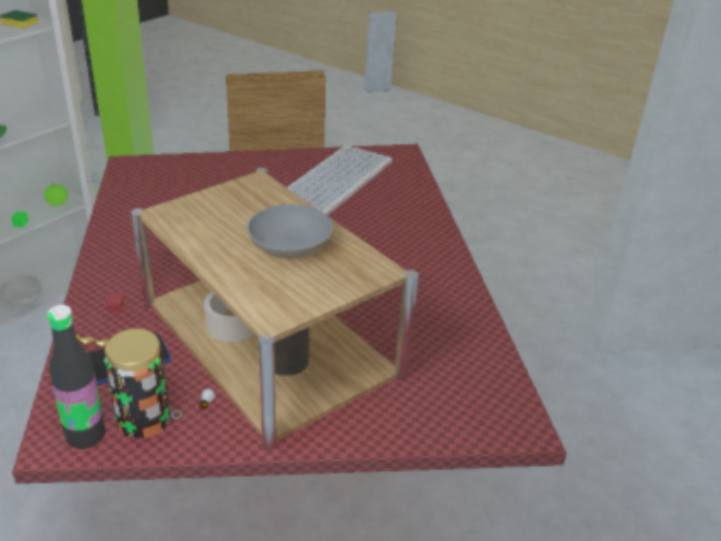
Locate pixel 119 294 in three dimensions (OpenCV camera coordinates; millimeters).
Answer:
(-440, 46, 1315)

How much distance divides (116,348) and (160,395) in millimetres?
97

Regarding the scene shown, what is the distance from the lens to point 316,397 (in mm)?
1153

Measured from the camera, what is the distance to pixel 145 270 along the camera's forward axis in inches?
49.81

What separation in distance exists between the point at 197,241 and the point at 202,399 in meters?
0.243

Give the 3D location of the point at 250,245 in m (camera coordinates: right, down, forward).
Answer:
(-0.172, -0.039, 1.143)

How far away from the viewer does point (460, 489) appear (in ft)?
5.987

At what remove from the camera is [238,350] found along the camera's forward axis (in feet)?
4.024

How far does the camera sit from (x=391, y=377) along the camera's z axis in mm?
1203

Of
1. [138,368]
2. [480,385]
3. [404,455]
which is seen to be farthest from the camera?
[480,385]

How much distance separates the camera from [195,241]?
114.3 centimetres

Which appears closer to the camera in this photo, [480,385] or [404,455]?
[404,455]

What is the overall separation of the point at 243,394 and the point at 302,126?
1.709m

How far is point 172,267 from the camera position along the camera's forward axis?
1.423 meters

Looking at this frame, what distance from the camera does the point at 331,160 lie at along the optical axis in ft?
5.844

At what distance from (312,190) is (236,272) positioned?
60.7 cm
